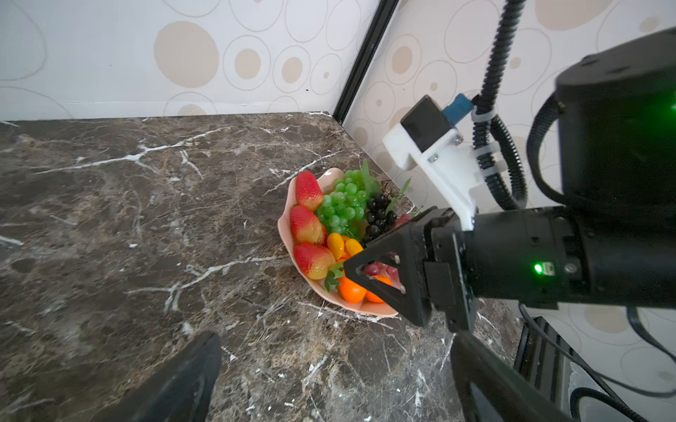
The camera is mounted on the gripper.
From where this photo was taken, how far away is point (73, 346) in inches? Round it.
approximately 9 inches

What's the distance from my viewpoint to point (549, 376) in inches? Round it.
approximately 17 inches

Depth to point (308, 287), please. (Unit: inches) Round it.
approximately 14 inches

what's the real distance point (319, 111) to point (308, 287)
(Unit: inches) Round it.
approximately 20 inches

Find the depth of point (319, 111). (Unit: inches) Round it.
approximately 28 inches

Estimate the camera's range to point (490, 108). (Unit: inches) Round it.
approximately 6 inches

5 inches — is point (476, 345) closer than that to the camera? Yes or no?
yes

